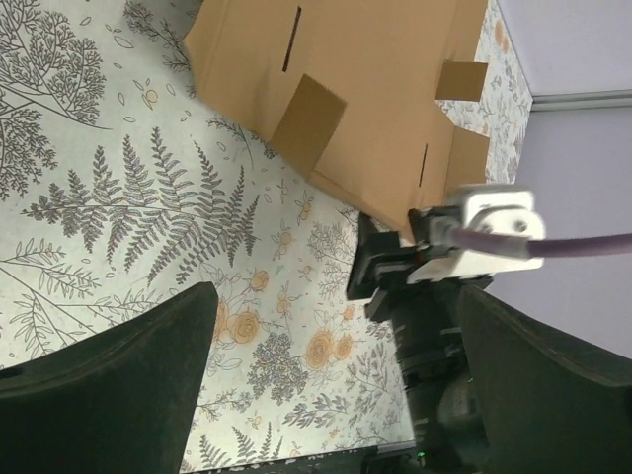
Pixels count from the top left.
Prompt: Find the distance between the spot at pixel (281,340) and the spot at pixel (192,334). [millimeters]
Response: 266 mm

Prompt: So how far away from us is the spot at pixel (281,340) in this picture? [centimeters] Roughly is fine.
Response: 39 cm

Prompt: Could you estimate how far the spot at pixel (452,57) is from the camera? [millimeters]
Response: 567 mm

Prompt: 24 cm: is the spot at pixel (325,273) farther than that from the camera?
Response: yep

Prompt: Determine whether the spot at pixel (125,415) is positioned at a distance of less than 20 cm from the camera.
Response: yep

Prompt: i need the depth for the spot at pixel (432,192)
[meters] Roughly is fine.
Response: 0.57 m

